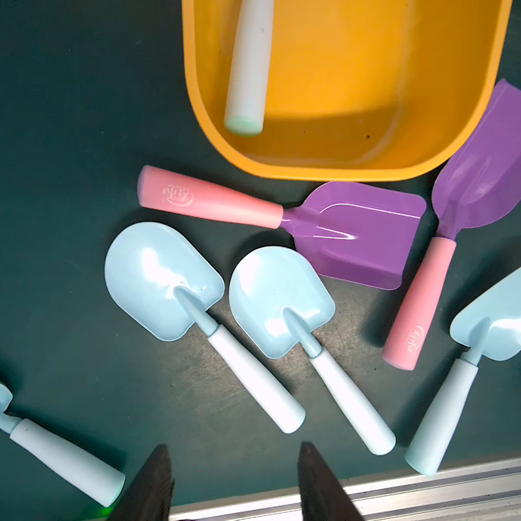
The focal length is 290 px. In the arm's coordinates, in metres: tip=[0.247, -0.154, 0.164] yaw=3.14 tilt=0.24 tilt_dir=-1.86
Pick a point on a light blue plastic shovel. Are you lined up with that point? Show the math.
Light blue plastic shovel: pixel (496, 324)
Where the gripper would land: (223, 294)
Offset right in the picture ≈ 0.241 m
Offset up in the picture ≈ -0.033 m
Picture right, in the arm's axes = (cos(yaw), sin(yaw)) = (cos(3.14), sin(3.14)) = (-1.000, 0.002)
Picture up, in the arm's axes = (-sin(yaw), cos(yaw)) = (-0.002, -1.000)
Move = offset right · picture right + offset up · picture up = 0.241 · (-1.000, 0.002) + (-0.033) · (-0.002, -1.000) = (-0.241, 0.033) m
New position = tip + move = (0.247, -0.154) + (-0.241, 0.033) = (0.006, -0.121) m
Length of the move = √((-0.241)² + 0.033²) = 0.243 m
Lined up (within 0.02 m)? 0.243 ≥ 0.02, so no
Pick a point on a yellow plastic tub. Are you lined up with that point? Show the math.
Yellow plastic tub: pixel (383, 73)
Where the gripper would land: (223, 294)
Offset right in the picture ≈ 0.117 m
Offset up in the picture ≈ 0.151 m
Picture right, in the arm's axes = (cos(yaw), sin(yaw)) = (cos(3.14), sin(3.14)) = (-1.000, 0.002)
Picture up, in the arm's axes = (-sin(yaw), cos(yaw)) = (-0.002, -1.000)
Move = offset right · picture right + offset up · picture up = 0.117 · (-1.000, 0.002) + 0.151 · (-0.002, -1.000) = (-0.117, -0.151) m
New position = tip + move = (0.247, -0.154) + (-0.117, -0.151) = (0.130, -0.305) m
Length of the move = √((-0.117)² + (-0.151)²) = 0.191 m
Lined up (within 0.02 m)? 0.191 ≥ 0.02, so no
